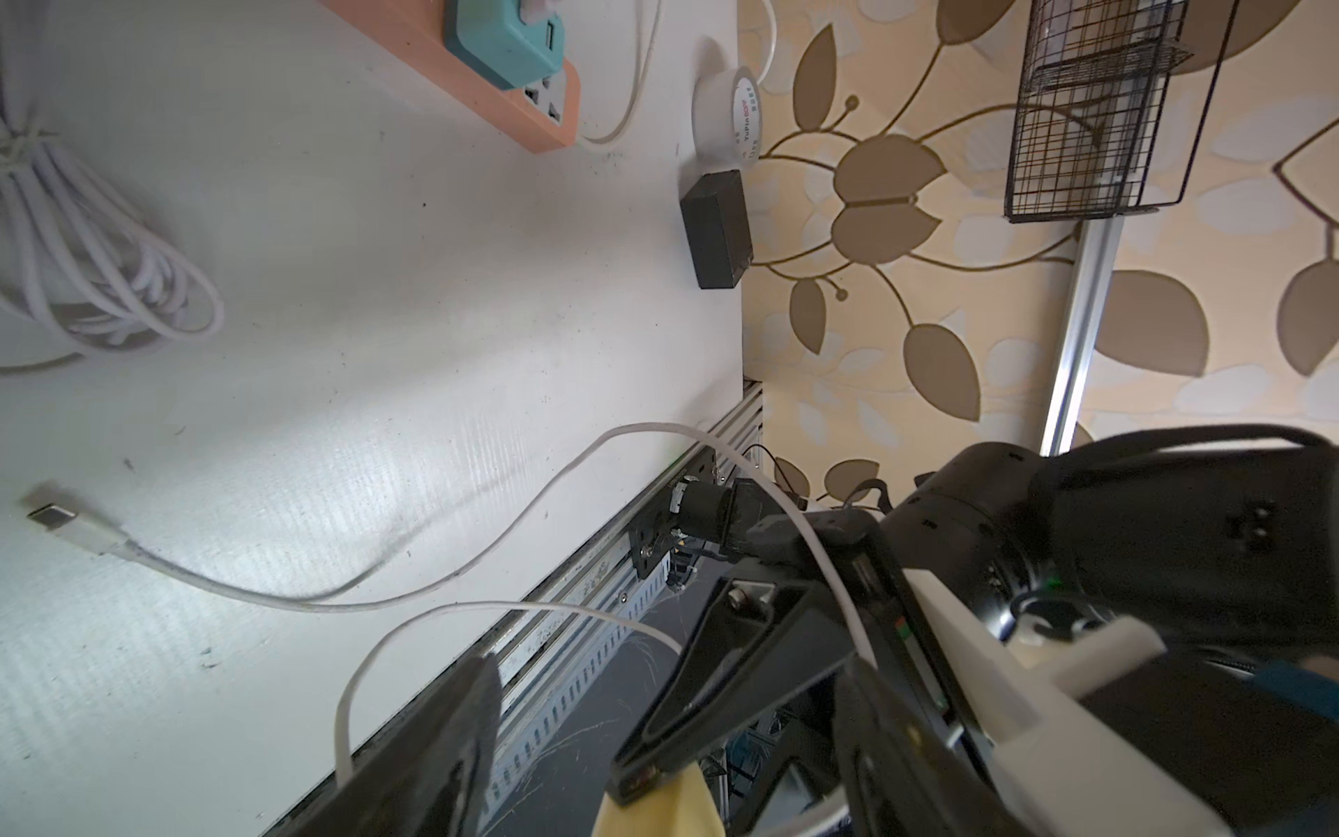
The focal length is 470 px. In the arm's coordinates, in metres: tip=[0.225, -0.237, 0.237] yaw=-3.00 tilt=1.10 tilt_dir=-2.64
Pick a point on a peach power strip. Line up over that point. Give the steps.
Peach power strip: pixel (504, 109)
Going straight down, the gripper lands at: (213, 505)
Error right in the image ≈ 0.142 m
Error up in the image ≈ 0.192 m
Image right, in the arm's axes = (cos(yaw), sin(yaw)) = (cos(-3.00), sin(-3.00)) = (-0.990, -0.141)
Image up, in the arm's axes = (-sin(yaw), cos(yaw)) = (0.141, -0.990)
Move = error right · image right + error up · image up = 0.142 · (-0.990, -0.141) + 0.192 · (0.141, -0.990) = (-0.114, -0.210) m
New position = tip + move = (0.225, -0.237) + (-0.114, -0.210) = (0.111, -0.447) m
Length of the move = √((-0.114)² + (-0.210)²) = 0.239 m
Lined up to begin with (within 0.02 m)? 0.239 ≥ 0.02, so no
